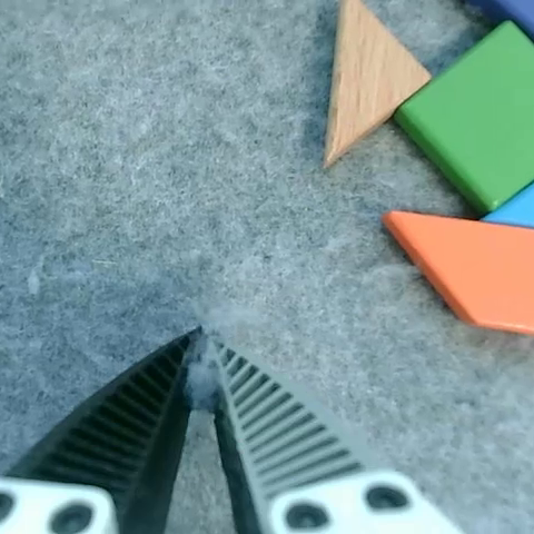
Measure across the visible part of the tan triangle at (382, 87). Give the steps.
Real size ≈ 2.0 cm
Edges: (331, 82), (414, 91)
Apparent size = √((414 − 331)² + (91 − 82)²) = 83 px
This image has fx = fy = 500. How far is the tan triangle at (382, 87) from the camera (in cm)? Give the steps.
Depth = focal length × real size / apparent size = 500 × 2.0 / 83 = 12.0 cm
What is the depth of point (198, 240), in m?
0.136
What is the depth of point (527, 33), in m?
0.126
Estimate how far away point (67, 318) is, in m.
0.139
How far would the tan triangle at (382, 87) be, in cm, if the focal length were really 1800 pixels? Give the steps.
Depth = focal length × real size / apparent size = 1800 × 2.0 / 83 = 43.4 cm
